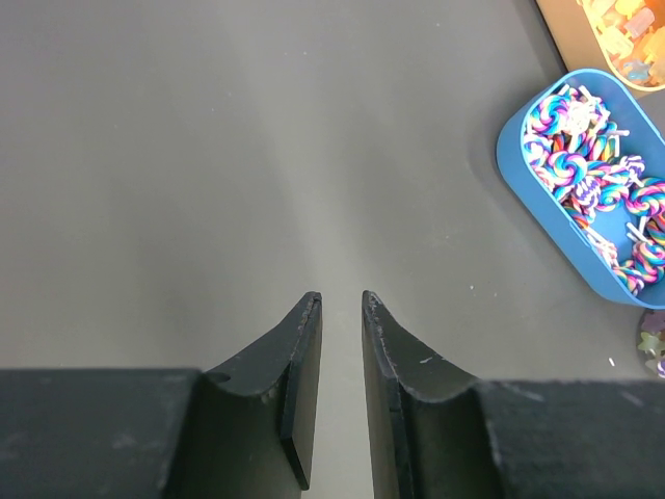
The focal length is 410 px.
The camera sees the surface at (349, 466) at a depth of 31 cm.
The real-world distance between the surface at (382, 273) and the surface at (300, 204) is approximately 8 cm.
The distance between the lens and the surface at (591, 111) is 30 cm.
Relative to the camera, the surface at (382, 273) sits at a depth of 32 cm.
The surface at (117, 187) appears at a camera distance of 29 cm.
